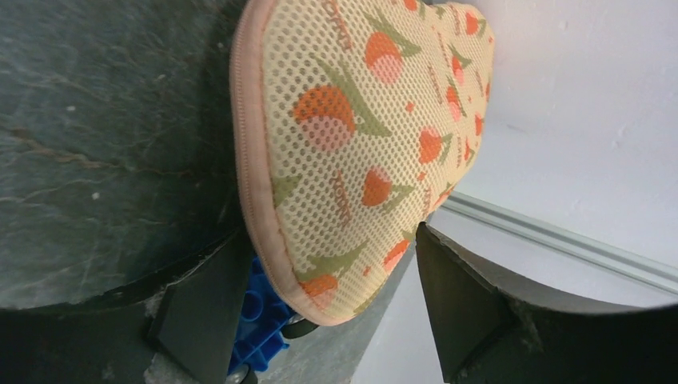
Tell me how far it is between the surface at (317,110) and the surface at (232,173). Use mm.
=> 66
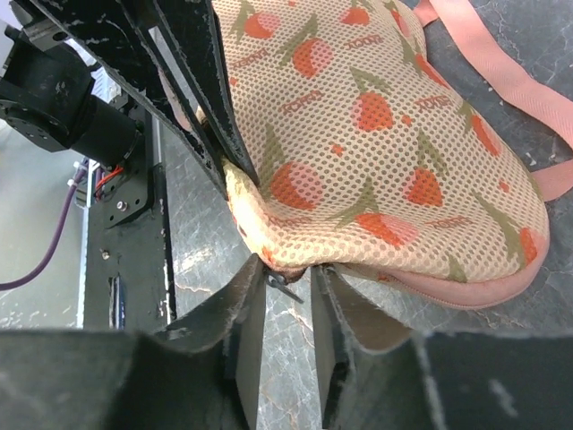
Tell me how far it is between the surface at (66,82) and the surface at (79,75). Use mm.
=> 16
